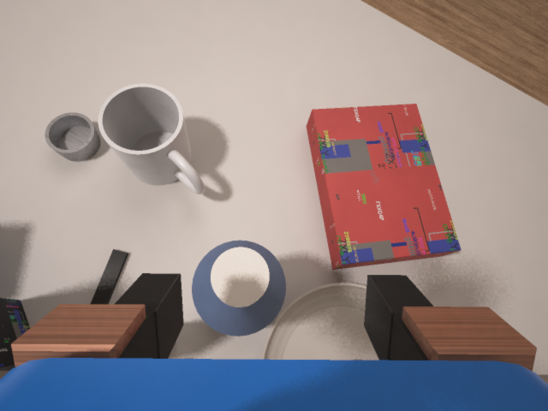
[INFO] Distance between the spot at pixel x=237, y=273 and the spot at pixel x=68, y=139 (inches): 12
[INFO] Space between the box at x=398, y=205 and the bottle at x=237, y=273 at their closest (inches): 3
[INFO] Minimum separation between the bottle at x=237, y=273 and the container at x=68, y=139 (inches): 7
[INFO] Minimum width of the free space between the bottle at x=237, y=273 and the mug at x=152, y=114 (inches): 3
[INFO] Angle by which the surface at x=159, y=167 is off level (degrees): 88
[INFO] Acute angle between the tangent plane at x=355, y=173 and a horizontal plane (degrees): 0
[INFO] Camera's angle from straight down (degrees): 20
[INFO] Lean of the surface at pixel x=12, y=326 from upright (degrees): 0
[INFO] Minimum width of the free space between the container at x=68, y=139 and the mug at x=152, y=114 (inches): 1
